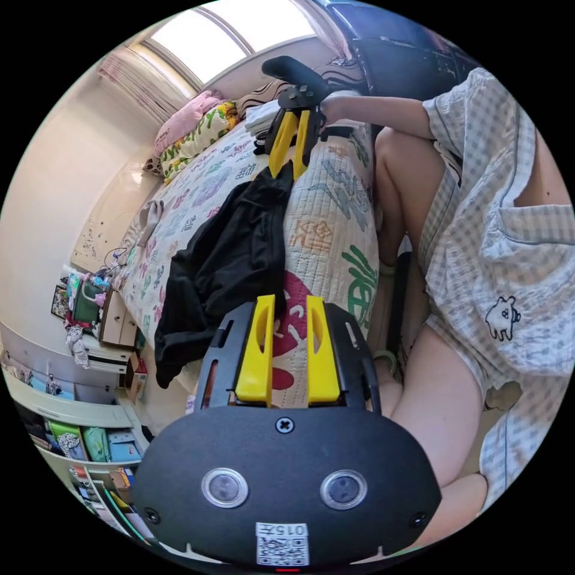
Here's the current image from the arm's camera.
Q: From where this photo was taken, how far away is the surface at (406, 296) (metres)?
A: 0.520 metres
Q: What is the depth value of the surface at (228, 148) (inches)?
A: 25.5 inches
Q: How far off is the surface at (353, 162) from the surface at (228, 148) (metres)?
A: 0.708 metres
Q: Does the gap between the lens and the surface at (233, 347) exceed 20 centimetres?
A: No
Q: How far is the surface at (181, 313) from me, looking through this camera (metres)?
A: 0.235 metres
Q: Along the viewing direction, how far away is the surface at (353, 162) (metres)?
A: 0.343 metres
